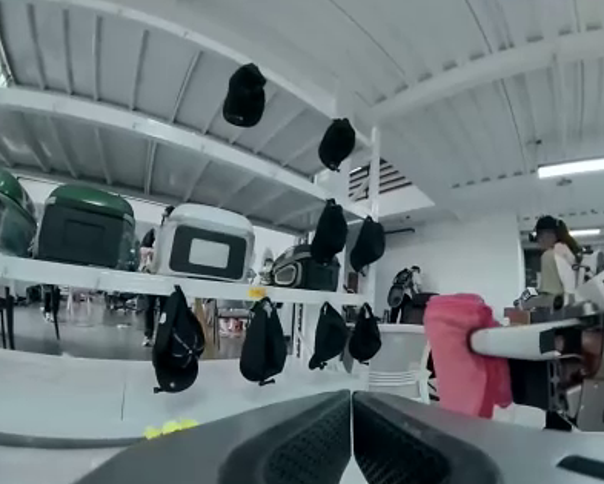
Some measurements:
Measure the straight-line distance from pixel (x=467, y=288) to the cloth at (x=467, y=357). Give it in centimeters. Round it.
about 454 centimeters
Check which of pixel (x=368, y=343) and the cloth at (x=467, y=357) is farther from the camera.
pixel (x=368, y=343)
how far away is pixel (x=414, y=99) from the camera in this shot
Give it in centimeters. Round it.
about 179 centimeters
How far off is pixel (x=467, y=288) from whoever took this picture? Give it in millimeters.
about 3572 millimeters
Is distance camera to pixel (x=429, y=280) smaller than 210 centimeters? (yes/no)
no
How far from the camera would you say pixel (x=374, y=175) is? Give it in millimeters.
about 1223 millimeters
